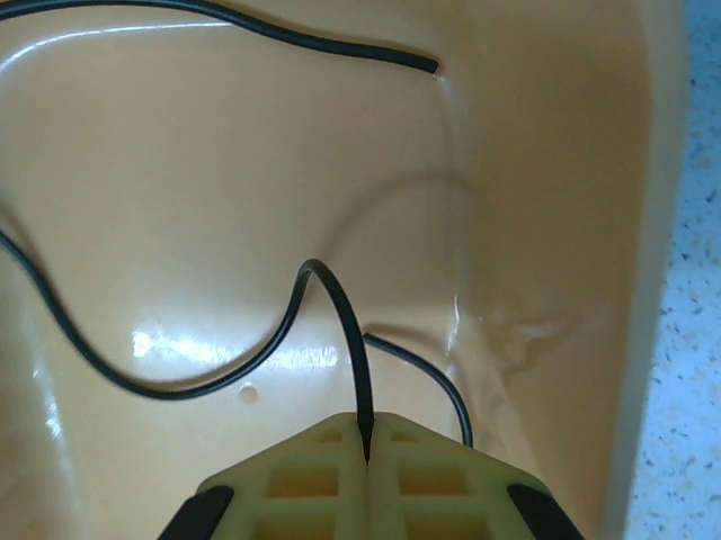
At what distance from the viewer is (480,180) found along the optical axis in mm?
114

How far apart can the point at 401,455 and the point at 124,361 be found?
0.334 ft

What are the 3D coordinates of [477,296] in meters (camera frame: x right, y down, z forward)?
(0.032, 0.006, 0.122)

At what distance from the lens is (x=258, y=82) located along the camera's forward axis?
11.4 centimetres

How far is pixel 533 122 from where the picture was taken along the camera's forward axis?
0.287 feet

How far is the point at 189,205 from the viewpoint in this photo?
122 millimetres

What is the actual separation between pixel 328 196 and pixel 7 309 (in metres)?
0.101

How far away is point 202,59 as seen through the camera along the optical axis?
112 mm

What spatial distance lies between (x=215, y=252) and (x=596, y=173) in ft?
0.320

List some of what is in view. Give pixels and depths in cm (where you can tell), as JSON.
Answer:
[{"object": "black cable", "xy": [338, 302]}, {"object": "tray floor", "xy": [541, 169], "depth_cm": 8.8}]

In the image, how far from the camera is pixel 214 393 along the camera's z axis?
0.139 meters

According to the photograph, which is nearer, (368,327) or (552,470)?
(552,470)

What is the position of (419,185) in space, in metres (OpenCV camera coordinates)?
(0.016, -0.024, 0.121)

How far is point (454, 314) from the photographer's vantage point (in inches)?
5.09

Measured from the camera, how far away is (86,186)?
120 millimetres

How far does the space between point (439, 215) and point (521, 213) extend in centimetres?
2.7

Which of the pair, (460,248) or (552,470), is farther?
(460,248)

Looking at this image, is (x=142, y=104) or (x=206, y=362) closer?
(x=142, y=104)
